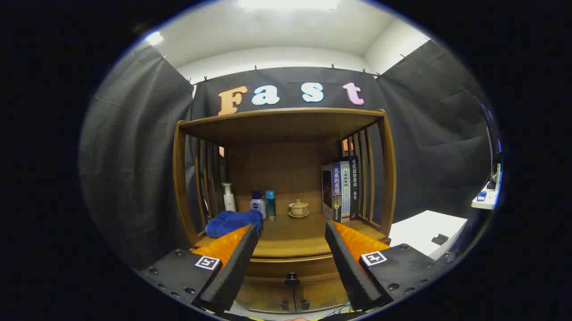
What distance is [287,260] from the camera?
28.1 centimetres

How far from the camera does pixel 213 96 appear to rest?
104.2 centimetres

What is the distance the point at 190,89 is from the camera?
975 mm

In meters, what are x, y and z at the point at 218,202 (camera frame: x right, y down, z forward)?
(-0.283, 0.164, 0.514)

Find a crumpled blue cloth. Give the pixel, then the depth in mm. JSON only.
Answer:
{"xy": [233, 222], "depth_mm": 397}

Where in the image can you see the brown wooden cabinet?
(286, 285)

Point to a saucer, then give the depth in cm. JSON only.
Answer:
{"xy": [298, 216], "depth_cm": 56.7}

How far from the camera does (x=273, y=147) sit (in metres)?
0.67

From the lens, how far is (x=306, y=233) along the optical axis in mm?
420

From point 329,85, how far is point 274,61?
633 millimetres

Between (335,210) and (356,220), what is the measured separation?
104 mm

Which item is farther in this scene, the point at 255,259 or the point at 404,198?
the point at 404,198

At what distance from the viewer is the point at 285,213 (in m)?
0.65

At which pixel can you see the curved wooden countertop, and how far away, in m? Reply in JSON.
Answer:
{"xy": [290, 239], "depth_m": 0.390}

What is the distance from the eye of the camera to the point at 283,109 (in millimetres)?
322

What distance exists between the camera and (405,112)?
0.99 meters

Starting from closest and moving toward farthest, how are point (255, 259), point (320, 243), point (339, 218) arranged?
point (255, 259), point (320, 243), point (339, 218)

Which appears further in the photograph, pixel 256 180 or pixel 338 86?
pixel 338 86

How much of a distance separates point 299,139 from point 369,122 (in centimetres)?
29.8

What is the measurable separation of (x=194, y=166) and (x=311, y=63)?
1.54 meters

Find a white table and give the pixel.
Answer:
(424, 229)

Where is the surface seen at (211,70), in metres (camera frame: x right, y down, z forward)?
(-0.842, -1.185, 1.047)

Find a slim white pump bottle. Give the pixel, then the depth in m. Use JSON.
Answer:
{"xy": [229, 197], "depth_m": 0.554}
